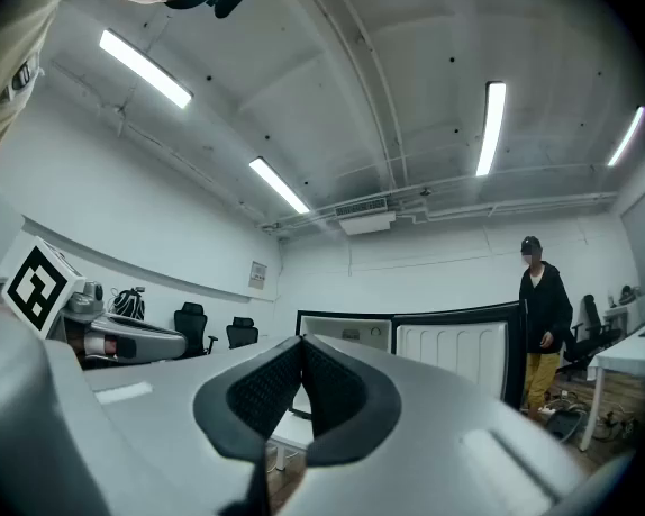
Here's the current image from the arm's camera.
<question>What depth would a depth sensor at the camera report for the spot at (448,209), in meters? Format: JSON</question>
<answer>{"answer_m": 2.34}</answer>
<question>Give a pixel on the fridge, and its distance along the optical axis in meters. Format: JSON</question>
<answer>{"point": [345, 332], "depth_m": 0.84}</answer>
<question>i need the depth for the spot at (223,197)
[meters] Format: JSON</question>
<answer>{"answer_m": 2.74}</answer>
